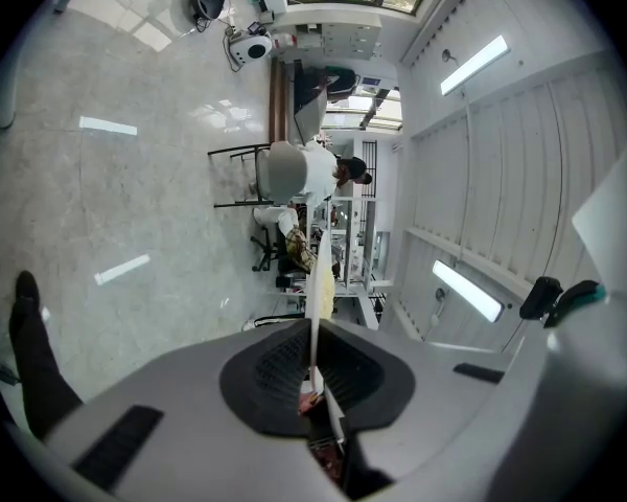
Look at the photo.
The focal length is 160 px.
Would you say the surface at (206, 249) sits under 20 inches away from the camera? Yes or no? No.
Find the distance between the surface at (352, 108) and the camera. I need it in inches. I'd say 131.3 inches.
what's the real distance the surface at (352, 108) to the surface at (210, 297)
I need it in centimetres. Just about 520.4 centimetres.
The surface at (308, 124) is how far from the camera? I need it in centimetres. Around 262.6 centimetres.
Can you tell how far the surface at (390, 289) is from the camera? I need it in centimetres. Maybe 302.4 centimetres.
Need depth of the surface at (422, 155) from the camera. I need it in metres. About 2.124 metres.
